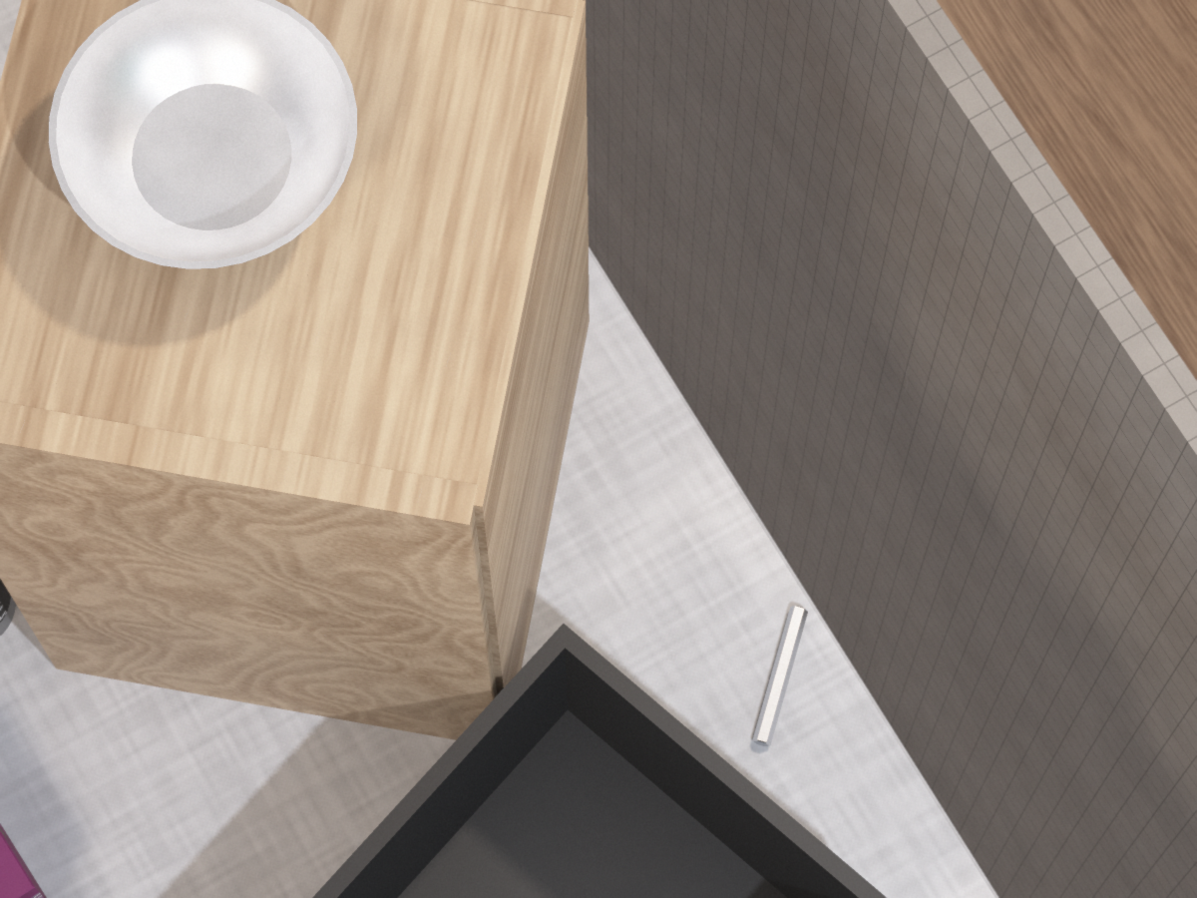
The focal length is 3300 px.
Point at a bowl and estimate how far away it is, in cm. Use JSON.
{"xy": [202, 130], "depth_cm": 132.7}
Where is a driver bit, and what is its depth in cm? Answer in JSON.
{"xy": [780, 675], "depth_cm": 163.0}
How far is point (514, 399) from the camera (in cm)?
133.9
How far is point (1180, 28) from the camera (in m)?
2.688
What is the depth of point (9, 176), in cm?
132.5
